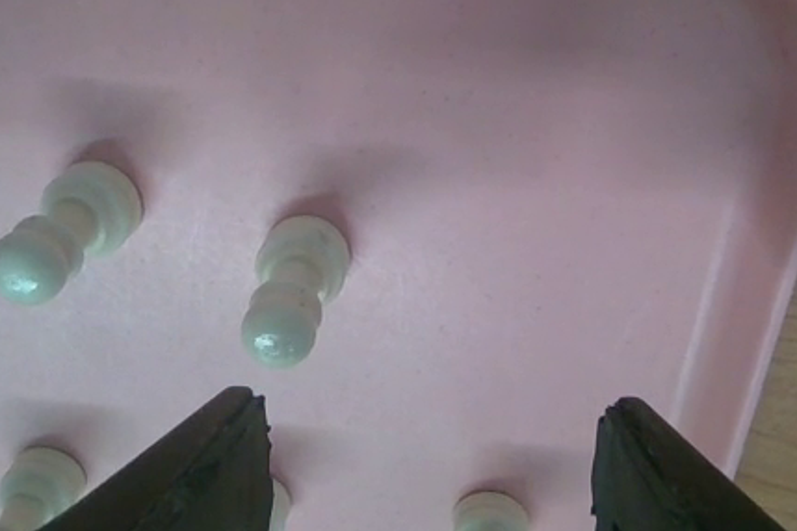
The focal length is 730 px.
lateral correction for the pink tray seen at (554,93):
right
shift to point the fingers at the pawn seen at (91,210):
5.7 centimeters to the left; 1.6 centimeters up
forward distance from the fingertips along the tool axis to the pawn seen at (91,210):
3.2 centimeters
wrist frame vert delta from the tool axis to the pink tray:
3.3 centimeters up
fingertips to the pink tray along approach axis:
4.0 centimeters
